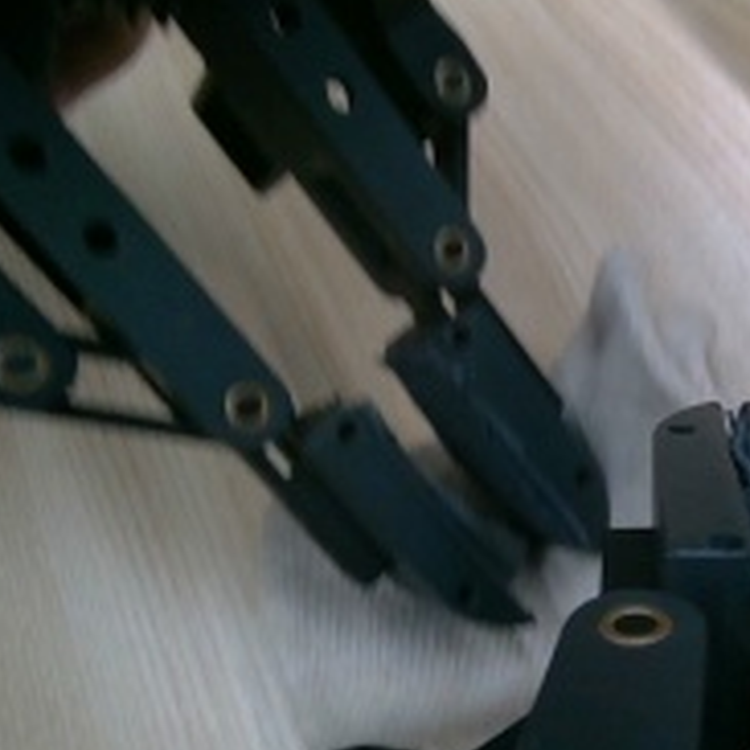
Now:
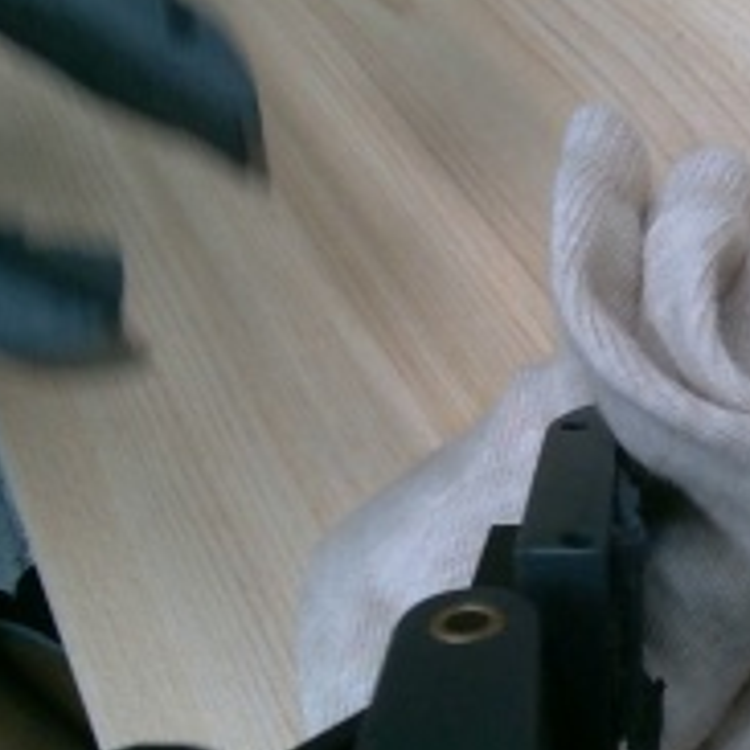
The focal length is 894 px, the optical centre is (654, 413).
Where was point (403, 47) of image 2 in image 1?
hidden
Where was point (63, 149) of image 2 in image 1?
hidden
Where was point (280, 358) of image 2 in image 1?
hidden
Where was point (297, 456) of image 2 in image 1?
hidden
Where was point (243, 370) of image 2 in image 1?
hidden
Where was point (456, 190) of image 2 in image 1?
hidden
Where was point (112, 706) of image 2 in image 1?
out of view
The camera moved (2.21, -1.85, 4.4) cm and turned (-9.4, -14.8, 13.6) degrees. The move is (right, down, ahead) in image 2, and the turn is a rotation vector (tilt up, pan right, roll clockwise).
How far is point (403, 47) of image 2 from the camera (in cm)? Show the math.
Match in image 1: hidden, so can't triangulate
Depth by eye ≈ 17.0 cm
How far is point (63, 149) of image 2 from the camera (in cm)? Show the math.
Match in image 1: hidden, so can't triangulate
Depth by eye ≈ 20.5 cm
